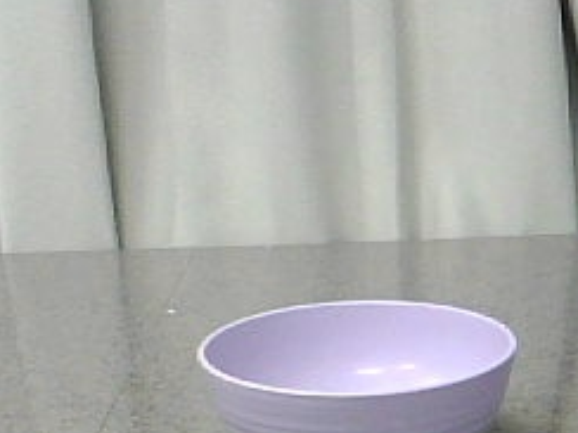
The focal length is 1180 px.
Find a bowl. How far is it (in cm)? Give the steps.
Location: (354, 396)
Endpoints: (214, 396), (503, 396)
Size in the image = 503 − 214 = 289 px
True size ≈ 11.4 cm
Distance from the camera = focal length × true size / size in the image = 1180 × 11.4 / 289 = 46.5 cm
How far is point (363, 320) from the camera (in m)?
0.556
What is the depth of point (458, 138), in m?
0.973
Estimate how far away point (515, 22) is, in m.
0.932
